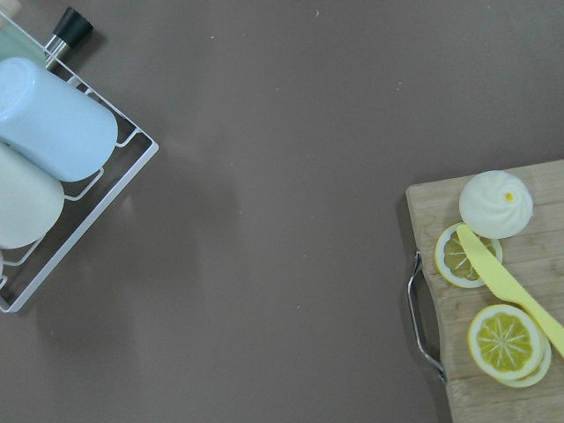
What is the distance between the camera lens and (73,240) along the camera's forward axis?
42.6 centimetres

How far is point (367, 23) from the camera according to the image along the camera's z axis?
1.448 feet

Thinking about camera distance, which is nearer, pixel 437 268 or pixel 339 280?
pixel 437 268

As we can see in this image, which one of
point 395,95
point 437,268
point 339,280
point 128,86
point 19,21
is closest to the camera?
point 437,268

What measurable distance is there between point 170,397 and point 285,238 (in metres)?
0.186

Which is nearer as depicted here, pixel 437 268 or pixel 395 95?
pixel 437 268

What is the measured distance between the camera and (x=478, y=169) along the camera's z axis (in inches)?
15.66

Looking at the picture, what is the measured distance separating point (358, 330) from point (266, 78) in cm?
27.4

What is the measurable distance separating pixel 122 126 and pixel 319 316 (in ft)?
0.947

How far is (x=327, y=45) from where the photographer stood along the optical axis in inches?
17.37

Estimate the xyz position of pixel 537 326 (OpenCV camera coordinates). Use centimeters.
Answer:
(20.9, 9.2, 33.5)

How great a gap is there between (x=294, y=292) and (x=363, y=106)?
0.202m

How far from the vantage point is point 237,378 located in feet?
1.257

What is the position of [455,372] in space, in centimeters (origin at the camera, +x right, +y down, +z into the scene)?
(14.7, 13.5, 34.9)

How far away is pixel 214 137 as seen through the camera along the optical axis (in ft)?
1.425

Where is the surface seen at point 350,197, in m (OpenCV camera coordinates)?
(0.067, -0.016, 0.406)

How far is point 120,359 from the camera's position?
1.308 ft

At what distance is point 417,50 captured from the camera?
429 mm

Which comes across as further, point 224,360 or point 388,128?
point 388,128

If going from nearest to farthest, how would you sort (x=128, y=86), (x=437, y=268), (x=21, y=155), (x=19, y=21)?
(x=21, y=155) → (x=437, y=268) → (x=128, y=86) → (x=19, y=21)

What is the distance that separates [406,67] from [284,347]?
1.013 feet

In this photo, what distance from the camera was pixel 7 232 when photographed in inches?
12.84

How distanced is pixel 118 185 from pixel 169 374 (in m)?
0.198
